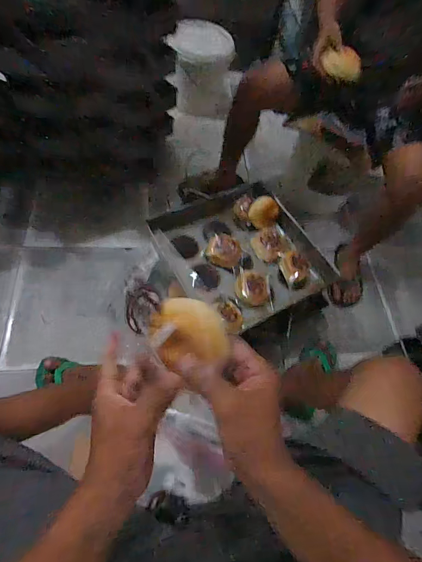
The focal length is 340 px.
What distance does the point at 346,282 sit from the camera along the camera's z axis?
1.154 m

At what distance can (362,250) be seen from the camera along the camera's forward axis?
3.906ft

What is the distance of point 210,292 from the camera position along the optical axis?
0.967m

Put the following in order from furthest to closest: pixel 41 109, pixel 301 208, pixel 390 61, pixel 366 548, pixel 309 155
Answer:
pixel 301 208
pixel 309 155
pixel 41 109
pixel 390 61
pixel 366 548

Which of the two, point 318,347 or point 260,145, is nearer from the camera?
point 318,347

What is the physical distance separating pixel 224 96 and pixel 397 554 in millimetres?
1663

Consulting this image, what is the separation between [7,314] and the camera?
983mm

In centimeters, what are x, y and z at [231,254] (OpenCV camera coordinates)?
(6.1, -7.8, 97.2)

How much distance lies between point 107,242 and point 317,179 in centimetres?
82.8

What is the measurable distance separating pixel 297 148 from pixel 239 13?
2.898ft

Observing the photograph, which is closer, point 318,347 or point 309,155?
point 318,347

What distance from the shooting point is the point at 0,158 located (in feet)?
3.740

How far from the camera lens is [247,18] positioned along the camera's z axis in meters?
1.608

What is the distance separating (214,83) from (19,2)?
80.7cm

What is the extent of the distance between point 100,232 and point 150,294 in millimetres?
918

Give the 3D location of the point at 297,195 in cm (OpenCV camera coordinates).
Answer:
(36.4, -36.0, 140.9)

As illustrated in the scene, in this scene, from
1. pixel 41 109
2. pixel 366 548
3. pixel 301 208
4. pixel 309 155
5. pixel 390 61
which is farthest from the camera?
pixel 301 208

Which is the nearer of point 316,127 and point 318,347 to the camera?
point 318,347

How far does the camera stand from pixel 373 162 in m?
1.087

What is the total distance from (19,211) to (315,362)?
1088mm

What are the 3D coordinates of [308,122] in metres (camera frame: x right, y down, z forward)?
(0.352, -0.574, 1.216)

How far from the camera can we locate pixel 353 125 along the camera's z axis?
1093 mm

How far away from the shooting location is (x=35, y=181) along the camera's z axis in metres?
1.150
